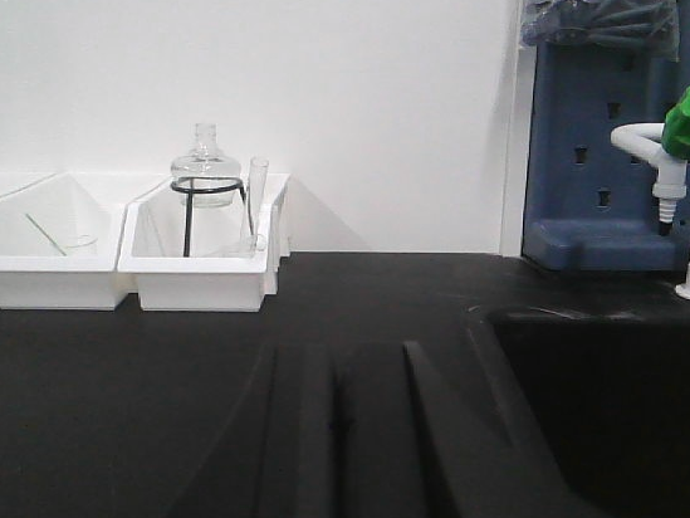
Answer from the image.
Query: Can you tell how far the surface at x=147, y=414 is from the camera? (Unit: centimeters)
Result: 48.0
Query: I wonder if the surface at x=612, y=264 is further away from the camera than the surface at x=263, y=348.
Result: yes
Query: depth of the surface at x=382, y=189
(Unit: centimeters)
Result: 83.7
